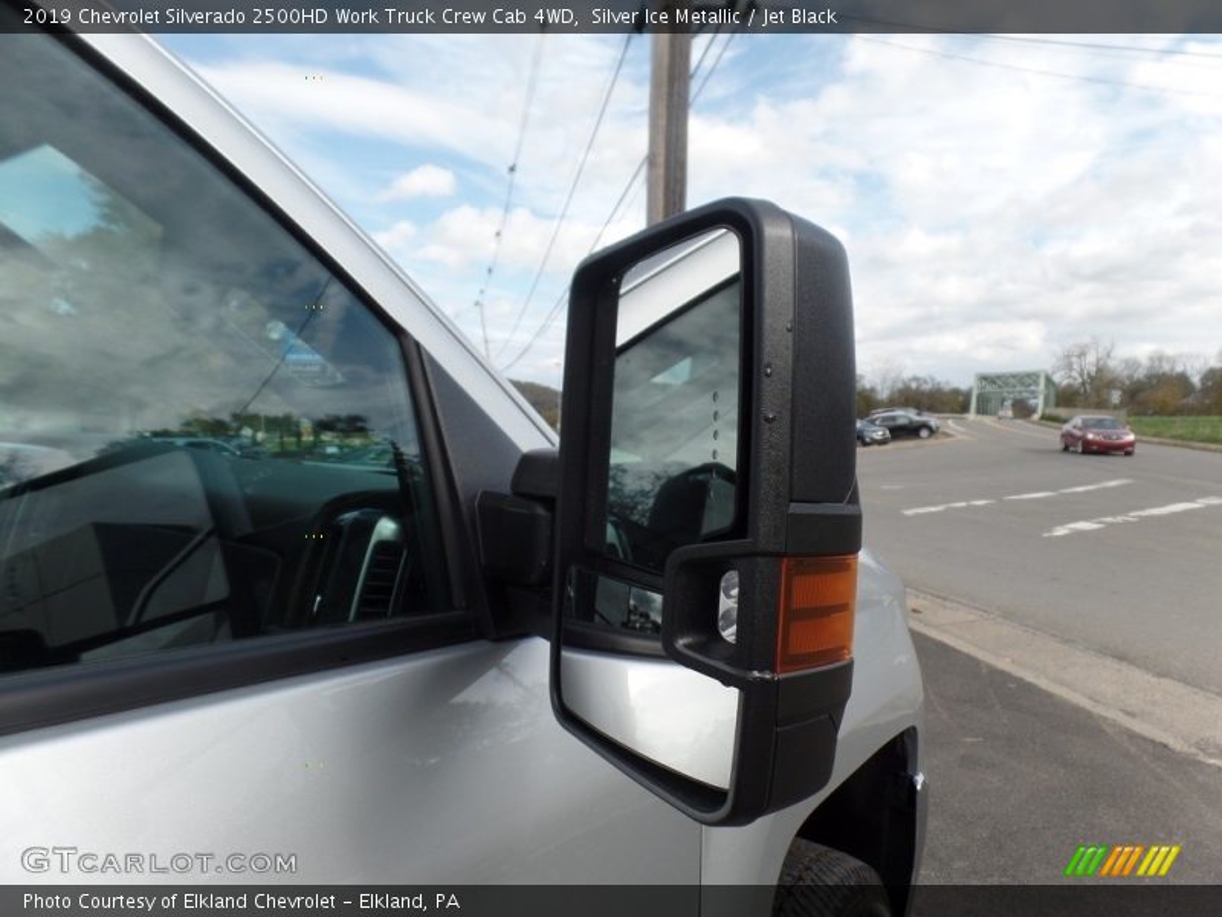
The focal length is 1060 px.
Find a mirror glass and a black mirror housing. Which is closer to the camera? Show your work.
Mirror glass: at (666, 505), depth ~ 78.1 cm
Black mirror housing: at (767, 497), depth ~ 52.9 cm
Depths: 52.9 < 78.1
Answer: black mirror housing
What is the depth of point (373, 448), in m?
0.802
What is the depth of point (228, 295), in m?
0.729
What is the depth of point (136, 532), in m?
0.720
